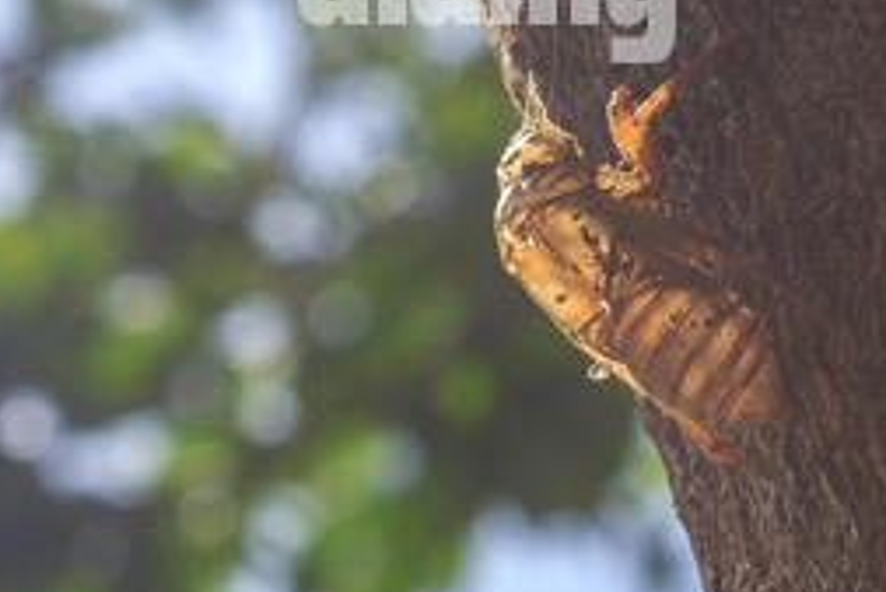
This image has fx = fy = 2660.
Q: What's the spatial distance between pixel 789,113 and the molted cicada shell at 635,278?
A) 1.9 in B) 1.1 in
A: B)
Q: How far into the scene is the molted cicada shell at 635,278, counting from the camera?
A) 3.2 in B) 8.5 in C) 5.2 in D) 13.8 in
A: B)
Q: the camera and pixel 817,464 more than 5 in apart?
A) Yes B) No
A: A)
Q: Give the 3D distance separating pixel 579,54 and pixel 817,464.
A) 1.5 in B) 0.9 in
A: A)
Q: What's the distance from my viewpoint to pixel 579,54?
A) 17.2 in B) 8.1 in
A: B)
